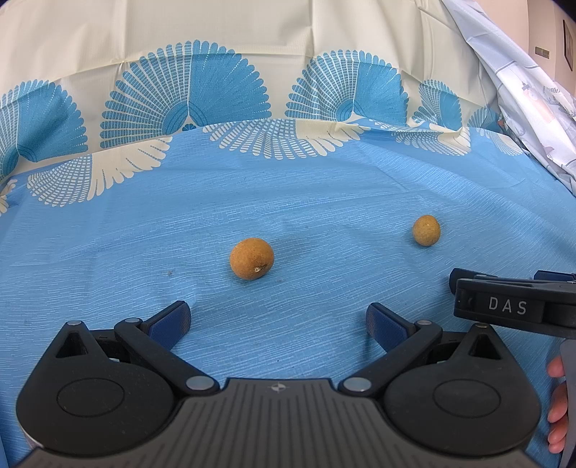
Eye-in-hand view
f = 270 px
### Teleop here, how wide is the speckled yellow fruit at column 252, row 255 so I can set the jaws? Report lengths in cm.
I'd put it at 2.8 centimetres.

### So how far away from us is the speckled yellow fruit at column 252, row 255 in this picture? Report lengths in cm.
I'd estimate 16.1 centimetres.

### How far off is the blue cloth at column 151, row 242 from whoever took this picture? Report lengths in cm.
That's 19.3 centimetres.

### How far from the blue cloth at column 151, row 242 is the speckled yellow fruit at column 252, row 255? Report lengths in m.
approx 0.091 metres

